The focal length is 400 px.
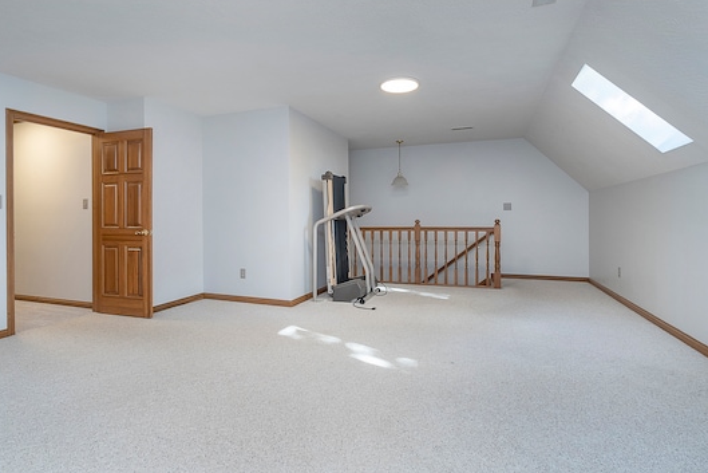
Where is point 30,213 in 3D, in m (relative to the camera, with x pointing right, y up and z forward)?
(-4.20, 0.30, 5.07)

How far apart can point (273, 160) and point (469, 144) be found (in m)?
4.02

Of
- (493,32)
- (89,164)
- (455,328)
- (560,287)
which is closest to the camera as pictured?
(493,32)

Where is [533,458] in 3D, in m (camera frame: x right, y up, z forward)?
(0.79, -0.98, 1.84)

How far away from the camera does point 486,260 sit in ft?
22.1

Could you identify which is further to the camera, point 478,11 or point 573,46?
point 573,46

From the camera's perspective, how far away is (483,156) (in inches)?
283

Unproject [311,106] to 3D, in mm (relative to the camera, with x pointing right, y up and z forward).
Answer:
(-516, 1561, 4715)

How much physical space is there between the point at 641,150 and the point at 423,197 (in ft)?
13.1

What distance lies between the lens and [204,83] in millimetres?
3821

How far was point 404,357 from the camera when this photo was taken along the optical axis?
3117 millimetres

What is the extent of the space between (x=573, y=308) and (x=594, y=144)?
1.91 m

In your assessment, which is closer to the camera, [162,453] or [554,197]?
[162,453]

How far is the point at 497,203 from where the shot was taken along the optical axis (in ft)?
23.6

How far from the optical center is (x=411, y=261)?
24.9 ft

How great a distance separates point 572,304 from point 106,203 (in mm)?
5623

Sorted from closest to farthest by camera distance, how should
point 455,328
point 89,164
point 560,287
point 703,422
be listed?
point 703,422, point 455,328, point 89,164, point 560,287

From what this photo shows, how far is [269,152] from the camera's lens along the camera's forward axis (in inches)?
188

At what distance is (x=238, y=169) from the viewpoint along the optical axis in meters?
4.96

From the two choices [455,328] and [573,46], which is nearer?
[573,46]

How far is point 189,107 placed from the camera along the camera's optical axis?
15.4 ft

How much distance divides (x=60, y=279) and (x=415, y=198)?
5672mm

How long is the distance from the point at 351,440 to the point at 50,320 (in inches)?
153
